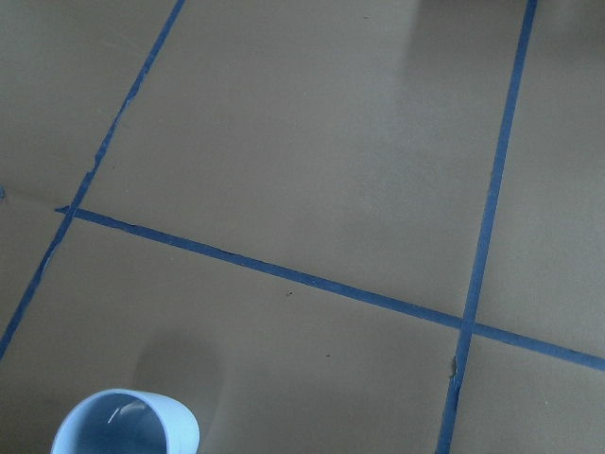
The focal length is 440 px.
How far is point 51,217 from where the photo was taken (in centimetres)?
44.5

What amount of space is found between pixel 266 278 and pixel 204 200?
104 millimetres

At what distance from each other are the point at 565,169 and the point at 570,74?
4.46 inches

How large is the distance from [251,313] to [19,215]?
266 mm

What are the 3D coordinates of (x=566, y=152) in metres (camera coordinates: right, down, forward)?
(0.258, -0.072, 0.429)

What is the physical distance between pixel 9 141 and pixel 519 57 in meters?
0.562

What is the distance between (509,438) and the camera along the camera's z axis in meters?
0.350

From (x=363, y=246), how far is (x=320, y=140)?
12.2cm

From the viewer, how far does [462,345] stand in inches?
14.80

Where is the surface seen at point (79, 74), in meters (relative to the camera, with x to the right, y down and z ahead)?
(-0.258, -0.175, 0.504)

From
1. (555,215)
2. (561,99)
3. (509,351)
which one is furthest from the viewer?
(561,99)

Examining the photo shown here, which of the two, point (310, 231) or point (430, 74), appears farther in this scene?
point (430, 74)

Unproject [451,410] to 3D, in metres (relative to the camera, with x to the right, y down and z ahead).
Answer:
(0.122, 0.152, 0.360)

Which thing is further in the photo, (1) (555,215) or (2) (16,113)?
(2) (16,113)

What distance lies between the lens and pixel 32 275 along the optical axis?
1.394ft

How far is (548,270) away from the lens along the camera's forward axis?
0.392m

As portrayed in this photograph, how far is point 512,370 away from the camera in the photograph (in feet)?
1.204

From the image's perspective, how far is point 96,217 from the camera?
0.441 metres

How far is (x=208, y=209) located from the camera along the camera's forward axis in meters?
0.436

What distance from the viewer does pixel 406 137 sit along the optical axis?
0.447m

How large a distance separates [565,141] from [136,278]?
440 mm

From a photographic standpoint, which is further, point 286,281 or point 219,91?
point 219,91

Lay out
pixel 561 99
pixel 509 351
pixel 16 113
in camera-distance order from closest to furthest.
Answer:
pixel 509 351, pixel 561 99, pixel 16 113
